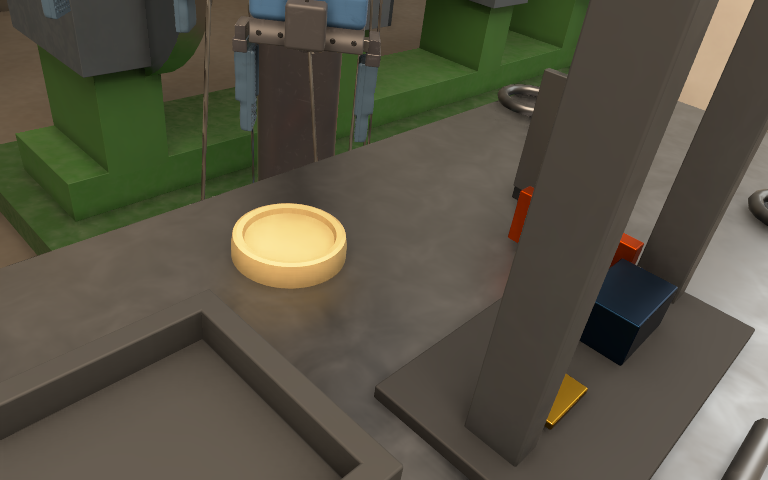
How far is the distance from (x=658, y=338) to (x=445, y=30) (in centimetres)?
244.0

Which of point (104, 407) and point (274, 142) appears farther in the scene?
point (274, 142)

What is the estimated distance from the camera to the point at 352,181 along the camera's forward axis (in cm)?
81.1

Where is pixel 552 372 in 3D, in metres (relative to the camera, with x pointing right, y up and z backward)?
(0.110, -0.087, -0.396)

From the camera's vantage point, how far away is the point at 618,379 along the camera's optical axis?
1.778 feet

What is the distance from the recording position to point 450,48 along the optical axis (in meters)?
2.806

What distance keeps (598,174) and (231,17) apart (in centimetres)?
411.1

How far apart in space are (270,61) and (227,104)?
3.433 ft

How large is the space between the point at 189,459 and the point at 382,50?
144.05 inches

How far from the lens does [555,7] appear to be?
124.73 inches

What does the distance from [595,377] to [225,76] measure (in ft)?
9.707

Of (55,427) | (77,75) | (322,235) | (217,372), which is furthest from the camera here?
(77,75)

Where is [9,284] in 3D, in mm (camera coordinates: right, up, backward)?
(-354, -42, -573)

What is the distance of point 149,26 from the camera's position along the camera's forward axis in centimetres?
150.3

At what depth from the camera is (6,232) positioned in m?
1.882

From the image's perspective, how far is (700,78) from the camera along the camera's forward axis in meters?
3.434

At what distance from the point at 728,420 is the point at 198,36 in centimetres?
136.4

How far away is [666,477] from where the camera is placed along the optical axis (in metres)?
0.480

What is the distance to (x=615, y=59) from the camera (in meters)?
0.297

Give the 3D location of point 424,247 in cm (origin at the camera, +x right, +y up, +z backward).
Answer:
(4.7, -0.9, -70.3)

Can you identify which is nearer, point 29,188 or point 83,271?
point 83,271

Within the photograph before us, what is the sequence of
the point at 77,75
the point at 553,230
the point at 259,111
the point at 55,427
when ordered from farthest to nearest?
the point at 77,75 > the point at 259,111 > the point at 55,427 > the point at 553,230
